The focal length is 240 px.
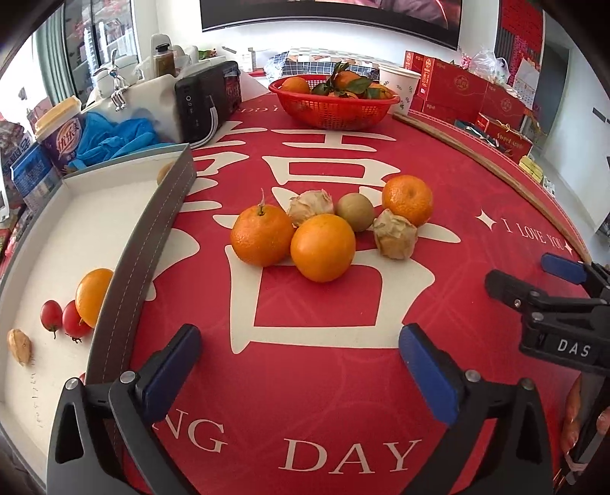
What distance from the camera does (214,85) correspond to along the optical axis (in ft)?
0.695

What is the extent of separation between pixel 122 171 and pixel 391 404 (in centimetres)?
29.2

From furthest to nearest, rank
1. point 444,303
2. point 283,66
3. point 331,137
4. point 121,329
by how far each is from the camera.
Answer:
point 283,66 > point 331,137 > point 444,303 > point 121,329

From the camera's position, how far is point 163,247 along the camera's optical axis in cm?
14.7

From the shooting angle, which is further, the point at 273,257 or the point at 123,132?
the point at 123,132

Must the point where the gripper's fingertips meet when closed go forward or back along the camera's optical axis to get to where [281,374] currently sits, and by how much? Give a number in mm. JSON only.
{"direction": "back", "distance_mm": 29}

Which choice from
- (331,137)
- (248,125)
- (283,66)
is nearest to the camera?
(331,137)

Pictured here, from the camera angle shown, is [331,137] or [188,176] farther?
[331,137]

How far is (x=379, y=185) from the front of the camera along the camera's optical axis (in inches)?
7.29

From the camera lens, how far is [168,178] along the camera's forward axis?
14.4 centimetres

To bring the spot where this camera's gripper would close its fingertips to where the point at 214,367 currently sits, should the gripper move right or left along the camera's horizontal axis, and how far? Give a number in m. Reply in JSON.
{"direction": "left", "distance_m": 0.042}

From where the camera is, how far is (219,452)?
0.077m

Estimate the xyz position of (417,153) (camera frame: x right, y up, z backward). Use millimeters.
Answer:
(138, 126, -229)

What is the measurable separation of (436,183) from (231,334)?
220 millimetres

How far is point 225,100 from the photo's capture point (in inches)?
9.94

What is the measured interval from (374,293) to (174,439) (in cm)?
13.5

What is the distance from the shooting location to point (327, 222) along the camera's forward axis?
0.381 ft

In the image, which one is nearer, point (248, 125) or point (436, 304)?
point (436, 304)

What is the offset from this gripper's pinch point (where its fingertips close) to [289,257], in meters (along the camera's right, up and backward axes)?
(-0.006, 0.036, -0.010)

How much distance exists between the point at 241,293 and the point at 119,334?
75 millimetres

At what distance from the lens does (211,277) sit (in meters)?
0.133

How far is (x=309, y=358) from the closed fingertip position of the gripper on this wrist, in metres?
0.028

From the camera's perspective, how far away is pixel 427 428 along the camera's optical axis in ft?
0.266

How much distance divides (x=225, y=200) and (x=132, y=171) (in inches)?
4.74

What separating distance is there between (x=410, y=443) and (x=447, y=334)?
0.064m

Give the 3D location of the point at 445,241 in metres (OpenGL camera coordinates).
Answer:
(0.108, 0.014, -0.149)

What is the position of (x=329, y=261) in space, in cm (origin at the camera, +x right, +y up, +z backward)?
(1.4, -0.1, -11.2)
